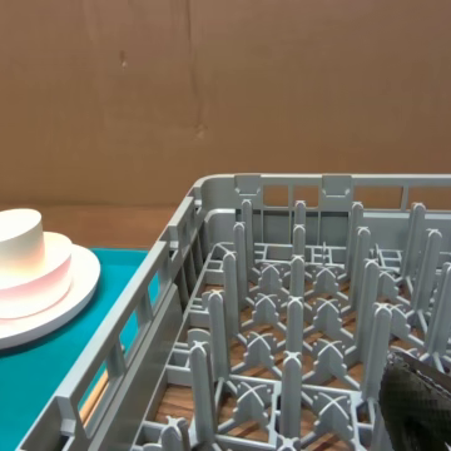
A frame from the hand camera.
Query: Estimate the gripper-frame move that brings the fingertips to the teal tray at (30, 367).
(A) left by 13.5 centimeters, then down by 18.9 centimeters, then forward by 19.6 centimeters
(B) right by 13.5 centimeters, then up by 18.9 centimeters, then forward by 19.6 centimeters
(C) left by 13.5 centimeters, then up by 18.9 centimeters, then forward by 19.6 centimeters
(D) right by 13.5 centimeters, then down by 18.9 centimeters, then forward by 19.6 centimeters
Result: A
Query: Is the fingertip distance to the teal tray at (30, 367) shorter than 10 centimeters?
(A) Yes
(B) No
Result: B
